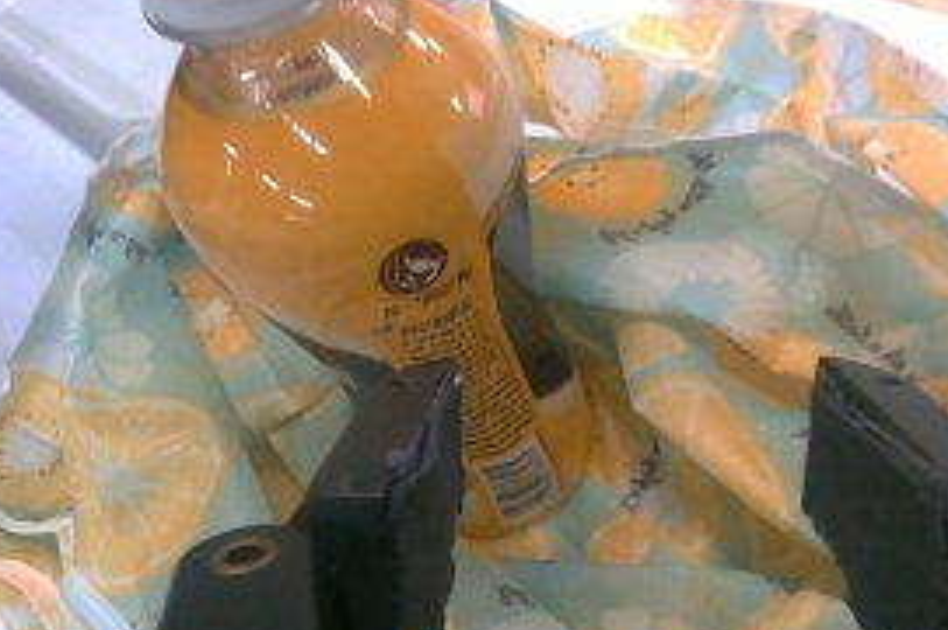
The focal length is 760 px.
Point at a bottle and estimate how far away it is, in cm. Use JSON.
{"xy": [344, 187], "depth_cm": 11.0}
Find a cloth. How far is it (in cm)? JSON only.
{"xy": [799, 208], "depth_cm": 19.1}
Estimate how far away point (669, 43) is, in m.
0.241
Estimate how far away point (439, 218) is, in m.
0.116
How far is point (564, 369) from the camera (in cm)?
18.8
